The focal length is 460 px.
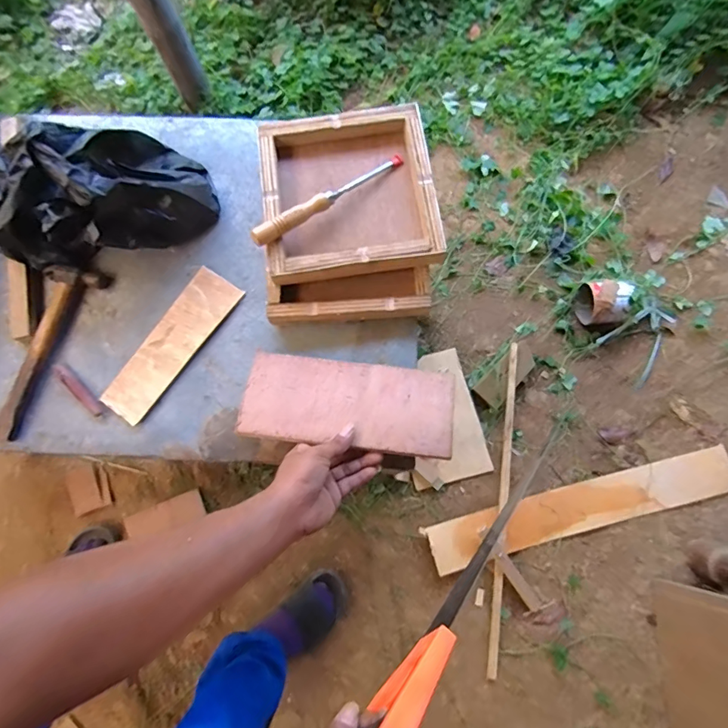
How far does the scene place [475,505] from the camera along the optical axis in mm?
1120

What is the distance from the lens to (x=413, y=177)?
62.0 centimetres

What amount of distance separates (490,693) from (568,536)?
39.3cm

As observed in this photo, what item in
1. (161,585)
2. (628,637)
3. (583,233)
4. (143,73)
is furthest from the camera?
(143,73)

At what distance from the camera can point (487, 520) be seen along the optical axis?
110.2cm

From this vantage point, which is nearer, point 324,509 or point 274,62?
point 324,509

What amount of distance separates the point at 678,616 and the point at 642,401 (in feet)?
1.59

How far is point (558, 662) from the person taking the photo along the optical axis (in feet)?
3.39

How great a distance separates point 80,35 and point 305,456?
70.44 inches

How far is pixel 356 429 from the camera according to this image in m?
0.55

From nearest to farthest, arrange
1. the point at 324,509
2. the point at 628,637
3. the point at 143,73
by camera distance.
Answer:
the point at 324,509 < the point at 628,637 < the point at 143,73

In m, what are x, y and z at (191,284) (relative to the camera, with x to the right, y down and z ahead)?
(-0.245, -0.113, 0.650)

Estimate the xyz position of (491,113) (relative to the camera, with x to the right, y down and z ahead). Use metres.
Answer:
(0.373, -0.729, 1.332)

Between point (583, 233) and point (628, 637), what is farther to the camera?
point (583, 233)

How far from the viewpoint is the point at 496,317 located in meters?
1.23

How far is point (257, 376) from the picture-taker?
0.59 m

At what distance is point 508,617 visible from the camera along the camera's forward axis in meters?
1.07

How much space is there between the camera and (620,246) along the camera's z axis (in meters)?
1.25

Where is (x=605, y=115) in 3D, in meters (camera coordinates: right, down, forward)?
(0.667, -0.687, 1.264)

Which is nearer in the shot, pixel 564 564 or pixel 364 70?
pixel 564 564

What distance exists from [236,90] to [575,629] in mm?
1654

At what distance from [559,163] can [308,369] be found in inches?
43.23

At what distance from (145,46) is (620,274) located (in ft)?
5.39
